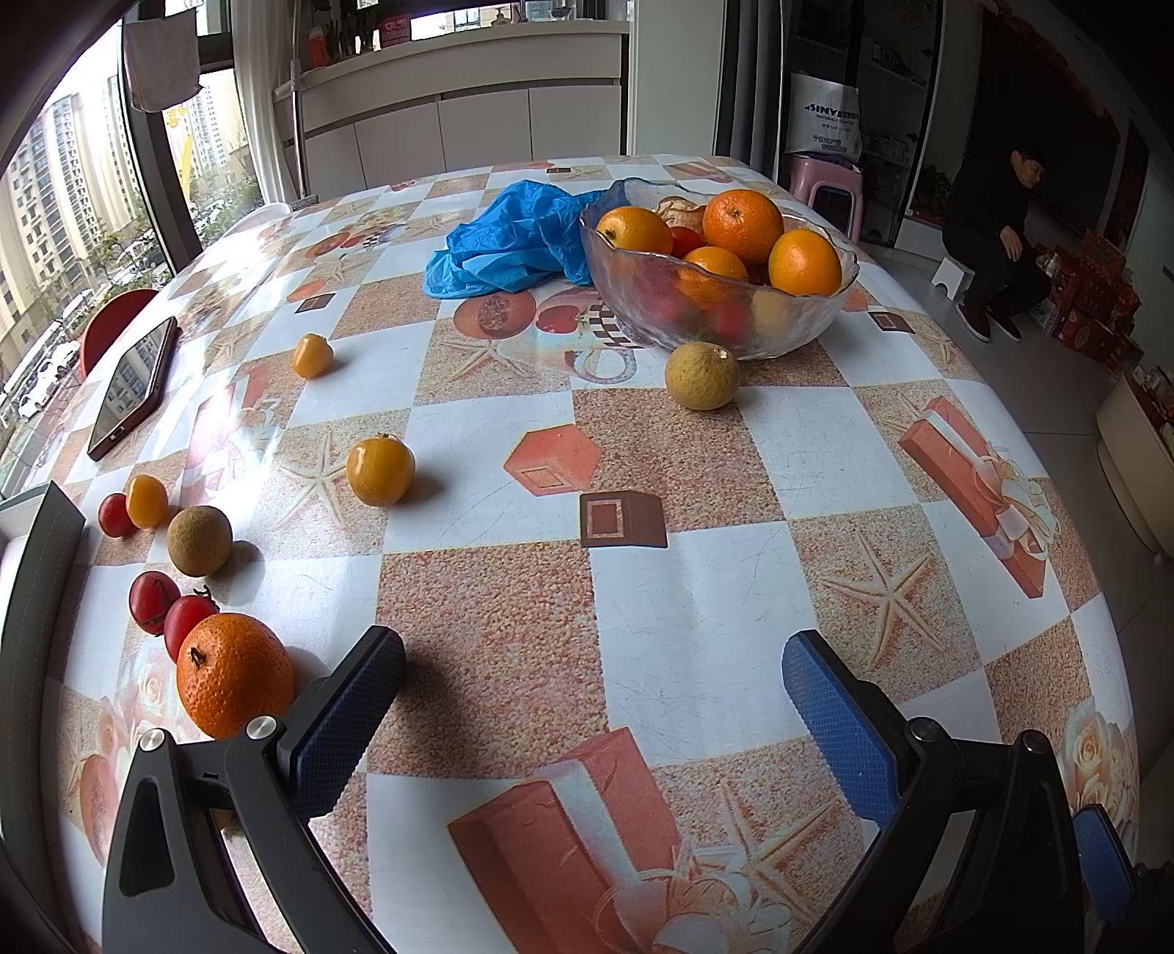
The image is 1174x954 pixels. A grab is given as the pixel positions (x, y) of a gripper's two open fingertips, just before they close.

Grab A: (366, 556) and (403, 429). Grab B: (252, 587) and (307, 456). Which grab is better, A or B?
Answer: A

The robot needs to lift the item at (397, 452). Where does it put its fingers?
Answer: [[332, 520], [446, 450]]

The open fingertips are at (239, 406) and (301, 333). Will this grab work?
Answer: No

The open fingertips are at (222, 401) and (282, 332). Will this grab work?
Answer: No

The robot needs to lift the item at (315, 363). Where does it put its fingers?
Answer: [[292, 390], [334, 342]]

